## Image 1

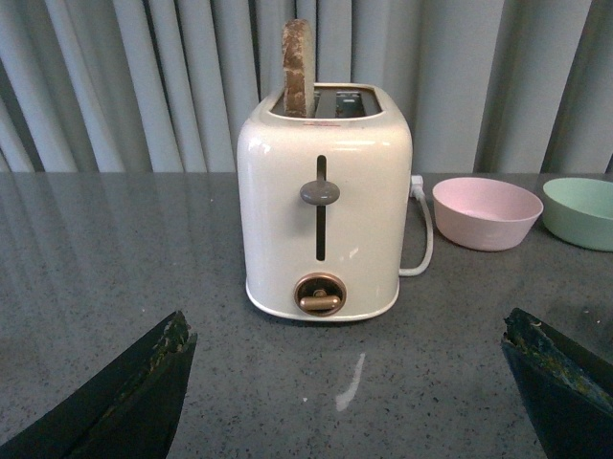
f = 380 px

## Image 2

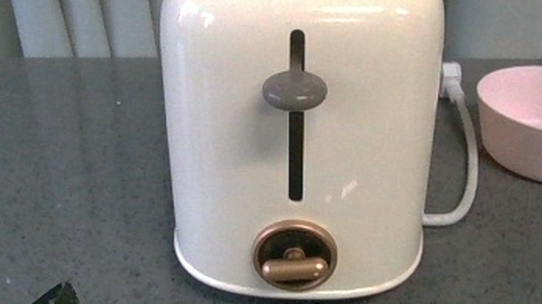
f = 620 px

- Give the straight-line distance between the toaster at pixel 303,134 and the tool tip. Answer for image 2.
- About 158 mm
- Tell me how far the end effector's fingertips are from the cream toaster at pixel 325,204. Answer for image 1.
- About 136 mm
